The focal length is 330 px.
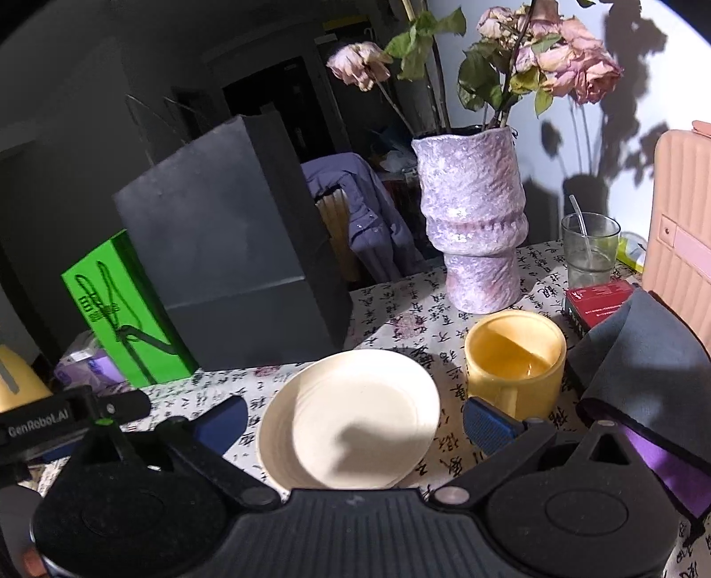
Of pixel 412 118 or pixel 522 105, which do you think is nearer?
pixel 522 105

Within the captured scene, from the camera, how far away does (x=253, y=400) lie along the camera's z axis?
1.486 ft

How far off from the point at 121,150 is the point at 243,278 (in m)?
2.864

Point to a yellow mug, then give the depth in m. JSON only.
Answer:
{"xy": [516, 356], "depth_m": 0.333}

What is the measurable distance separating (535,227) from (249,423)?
3.192 ft

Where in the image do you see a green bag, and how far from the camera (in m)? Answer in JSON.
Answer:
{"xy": [120, 307], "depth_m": 0.467}

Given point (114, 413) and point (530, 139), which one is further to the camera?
point (530, 139)

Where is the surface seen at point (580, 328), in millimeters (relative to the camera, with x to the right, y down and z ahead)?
(278, 9, 342)

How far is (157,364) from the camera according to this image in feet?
1.755

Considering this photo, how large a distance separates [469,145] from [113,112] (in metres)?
3.112

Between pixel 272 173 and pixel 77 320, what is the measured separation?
3.348 meters

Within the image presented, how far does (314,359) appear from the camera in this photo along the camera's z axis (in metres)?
0.477

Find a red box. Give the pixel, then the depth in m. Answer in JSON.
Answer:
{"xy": [598, 303], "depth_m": 0.338}

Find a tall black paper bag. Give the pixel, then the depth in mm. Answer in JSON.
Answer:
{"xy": [231, 249], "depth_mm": 390}

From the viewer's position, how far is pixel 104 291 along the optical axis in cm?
45.0

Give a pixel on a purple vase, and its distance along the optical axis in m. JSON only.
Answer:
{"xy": [476, 222], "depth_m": 0.362}

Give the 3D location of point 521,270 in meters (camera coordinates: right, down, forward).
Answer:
(0.283, -0.088, 0.513)

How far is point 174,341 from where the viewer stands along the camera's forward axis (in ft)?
1.699

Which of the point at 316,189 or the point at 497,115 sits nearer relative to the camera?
the point at 497,115

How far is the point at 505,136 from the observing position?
309 mm

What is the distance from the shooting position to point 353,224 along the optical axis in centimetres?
107.4

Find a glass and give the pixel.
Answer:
[589, 249]

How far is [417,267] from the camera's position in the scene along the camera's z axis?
3.935 feet
